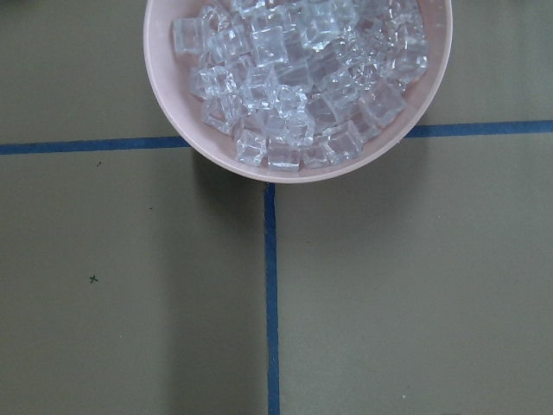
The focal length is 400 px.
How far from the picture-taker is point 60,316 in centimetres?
37.7

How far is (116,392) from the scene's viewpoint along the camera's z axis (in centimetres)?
37.0

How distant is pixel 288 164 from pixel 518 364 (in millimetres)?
260

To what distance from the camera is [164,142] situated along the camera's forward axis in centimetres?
37.1

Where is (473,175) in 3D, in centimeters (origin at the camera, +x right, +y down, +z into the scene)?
(17.0, -2.7, 34.6)

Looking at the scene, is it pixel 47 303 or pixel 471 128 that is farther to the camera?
pixel 47 303

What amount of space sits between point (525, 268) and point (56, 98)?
0.453 meters

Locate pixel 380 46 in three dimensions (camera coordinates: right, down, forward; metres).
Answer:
(0.076, -0.118, 0.294)

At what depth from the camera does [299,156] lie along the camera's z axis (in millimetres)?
305

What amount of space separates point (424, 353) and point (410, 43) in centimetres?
25.3

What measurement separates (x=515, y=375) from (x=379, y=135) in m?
0.240

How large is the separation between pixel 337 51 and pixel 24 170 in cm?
31.1

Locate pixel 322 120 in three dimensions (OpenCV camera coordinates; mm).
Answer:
(34, -64, 300)

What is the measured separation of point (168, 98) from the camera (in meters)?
0.281

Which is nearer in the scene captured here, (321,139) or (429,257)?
(321,139)

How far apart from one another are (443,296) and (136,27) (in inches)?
14.62

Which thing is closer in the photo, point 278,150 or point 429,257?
point 278,150

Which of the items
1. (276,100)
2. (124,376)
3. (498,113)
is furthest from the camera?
(124,376)

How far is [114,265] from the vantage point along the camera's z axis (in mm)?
373

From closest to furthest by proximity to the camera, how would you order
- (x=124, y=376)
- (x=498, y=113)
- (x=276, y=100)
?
(x=276, y=100) → (x=498, y=113) → (x=124, y=376)

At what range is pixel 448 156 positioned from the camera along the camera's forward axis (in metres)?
0.348

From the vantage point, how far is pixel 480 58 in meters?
0.347

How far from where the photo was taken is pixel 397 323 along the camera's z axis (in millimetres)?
349
